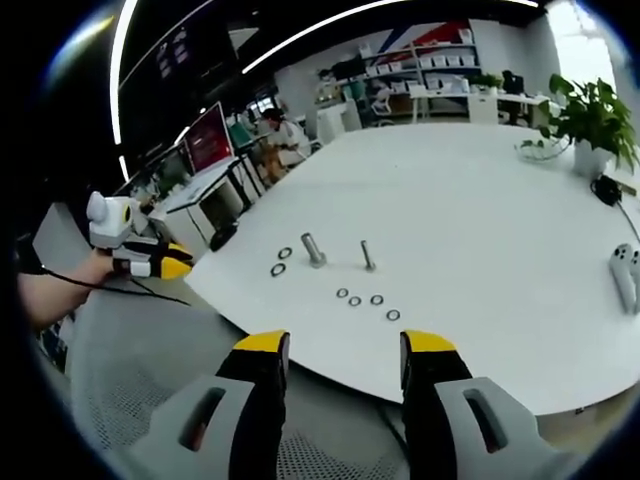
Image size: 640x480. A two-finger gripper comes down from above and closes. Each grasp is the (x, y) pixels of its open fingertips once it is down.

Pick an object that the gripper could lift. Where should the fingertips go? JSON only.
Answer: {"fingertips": [[298, 252], [325, 243]]}

